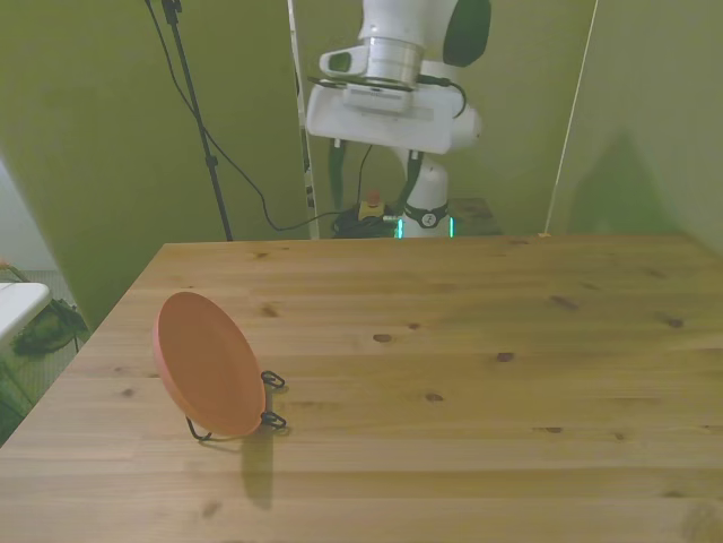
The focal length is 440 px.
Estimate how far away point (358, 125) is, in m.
0.592
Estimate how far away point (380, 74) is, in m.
0.548
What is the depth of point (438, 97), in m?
0.566
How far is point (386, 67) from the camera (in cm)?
54.5
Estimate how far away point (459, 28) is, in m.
0.596
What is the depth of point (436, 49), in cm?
62.2
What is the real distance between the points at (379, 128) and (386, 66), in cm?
7.7
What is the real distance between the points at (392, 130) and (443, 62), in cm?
15.6
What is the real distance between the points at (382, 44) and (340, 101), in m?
0.090
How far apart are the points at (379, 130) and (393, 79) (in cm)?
6.5
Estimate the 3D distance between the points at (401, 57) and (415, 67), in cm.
2.5
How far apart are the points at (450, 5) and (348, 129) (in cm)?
21.5
